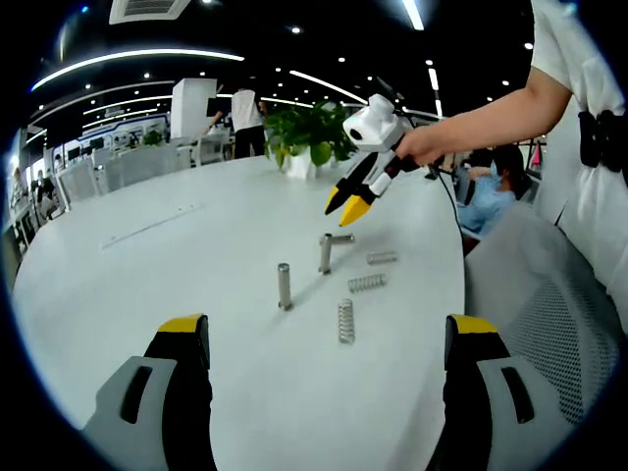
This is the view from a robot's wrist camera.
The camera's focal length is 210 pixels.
(1) Looking at this photo, what's the depth of pixel (206, 149), in metres? Reply in plain English.
Solution: Looks like 2.623 metres.
(2) Where along the depth axis is pixel (417, 112), counting from the camera, in metres? Reply in plain English.
Solution: 4.937 metres.
(3) What's the depth to pixel (372, 280), in metres? Reply in plain English.
Solution: I'd say 0.273 metres.
(4) please estimate depth for pixel (178, 134)
Measure in metres. Reply in plain English.
Solution: Close to 4.175 metres.
(5) Say whether pixel (160, 253) is located less than 0.1 metres from the camera that shot this. Answer yes or no.
Solution: No.
(6) Not the pixel distance, the real one: how far is pixel (178, 134) from pixel (372, 280), in metres? Reply in plain English.
Solution: ~6.132 metres
(7) Which is the far one, pixel (152, 309) or pixel (289, 216)? Reply in plain English.
Solution: Pixel (289, 216), I'd say.
